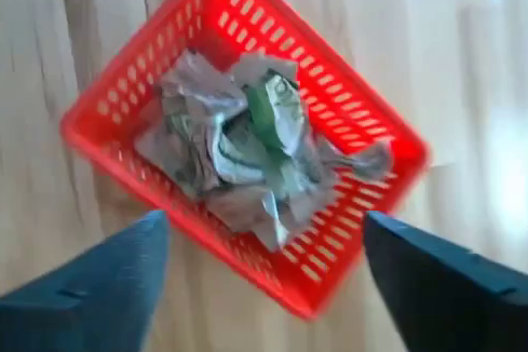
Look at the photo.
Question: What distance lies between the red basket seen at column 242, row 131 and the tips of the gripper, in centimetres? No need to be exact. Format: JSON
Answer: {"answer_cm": 9}

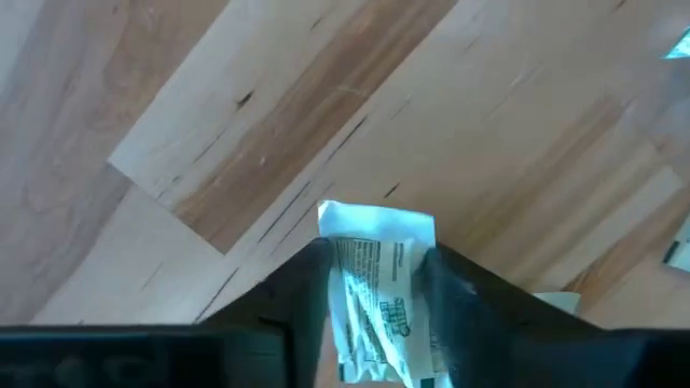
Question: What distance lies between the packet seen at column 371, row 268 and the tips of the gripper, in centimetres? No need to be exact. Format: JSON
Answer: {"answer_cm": 1}

